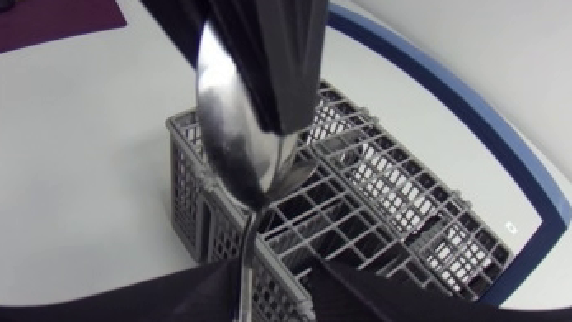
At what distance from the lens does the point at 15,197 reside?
297 millimetres

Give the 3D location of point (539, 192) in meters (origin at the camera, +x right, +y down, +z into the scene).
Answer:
(0.105, 0.012, 0.129)

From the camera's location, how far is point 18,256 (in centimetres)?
25.7

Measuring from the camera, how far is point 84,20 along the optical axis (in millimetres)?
562

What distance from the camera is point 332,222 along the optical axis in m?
0.231

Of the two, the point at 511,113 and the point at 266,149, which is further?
the point at 511,113

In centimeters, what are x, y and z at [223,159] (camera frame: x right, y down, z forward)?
(-1.3, 0.0, 7.8)

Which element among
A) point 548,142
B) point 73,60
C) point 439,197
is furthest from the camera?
point 548,142

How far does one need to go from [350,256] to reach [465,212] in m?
0.102

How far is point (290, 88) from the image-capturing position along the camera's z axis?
7.8 cm

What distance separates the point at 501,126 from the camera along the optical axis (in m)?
0.143

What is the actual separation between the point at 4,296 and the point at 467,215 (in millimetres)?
367

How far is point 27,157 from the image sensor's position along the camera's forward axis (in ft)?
1.095

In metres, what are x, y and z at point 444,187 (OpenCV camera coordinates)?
(0.115, 0.019, 0.255)

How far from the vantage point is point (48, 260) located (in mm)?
265

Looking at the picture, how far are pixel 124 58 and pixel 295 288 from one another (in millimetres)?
454

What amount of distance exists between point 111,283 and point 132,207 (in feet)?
0.263

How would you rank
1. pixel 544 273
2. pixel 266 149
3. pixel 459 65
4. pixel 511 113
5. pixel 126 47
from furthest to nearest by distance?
pixel 459 65, pixel 511 113, pixel 126 47, pixel 544 273, pixel 266 149

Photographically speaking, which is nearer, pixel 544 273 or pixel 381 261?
pixel 381 261

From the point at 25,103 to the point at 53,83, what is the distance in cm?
5.2

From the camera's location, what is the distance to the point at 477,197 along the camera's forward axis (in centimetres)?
44.9

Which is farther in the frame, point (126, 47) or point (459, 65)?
point (459, 65)

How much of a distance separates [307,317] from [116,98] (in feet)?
1.237
